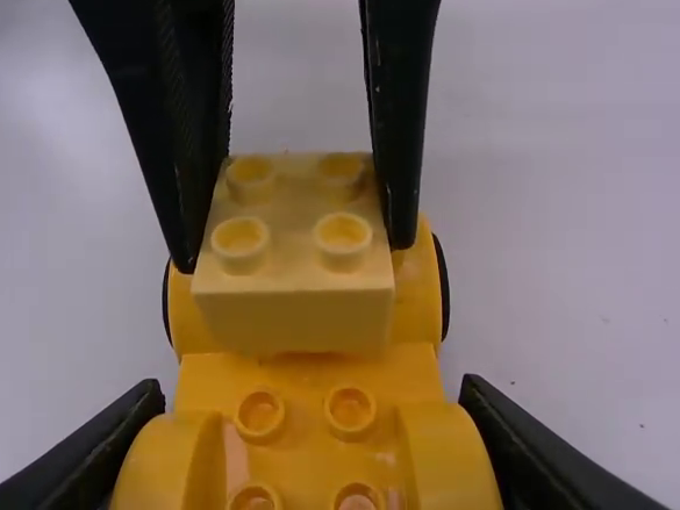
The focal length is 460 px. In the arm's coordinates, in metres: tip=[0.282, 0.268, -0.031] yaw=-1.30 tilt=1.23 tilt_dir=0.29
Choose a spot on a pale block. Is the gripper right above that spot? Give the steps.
Pale block: at (294, 232)
Going straight down, the gripper lands at: (312, 403)
Gap right in the image ≈ -0.002 m
Gap up in the image ≈ 0.016 m
Image right, in the arm's axes = (cos(yaw), sin(yaw)) = (cos(-1.30), sin(-1.30)) = (0.267, -0.964)
Image up, in the arm's axes = (-sin(yaw), cos(yaw)) = (0.964, 0.267)
Move = gap right * image right + gap up * image up = -0.002 * (0.267, -0.964) + 0.016 * (0.964, 0.267) = (0.015, 0.006) m
Goal = tip + move = (0.282, 0.268) + (0.015, 0.006) = (0.297, 0.274) m
Distance to move = sqrt(0.015^2 + 0.006^2) = 0.016 m
Lined up (within 0.02 m)? 0.016 < 0.02, so yes
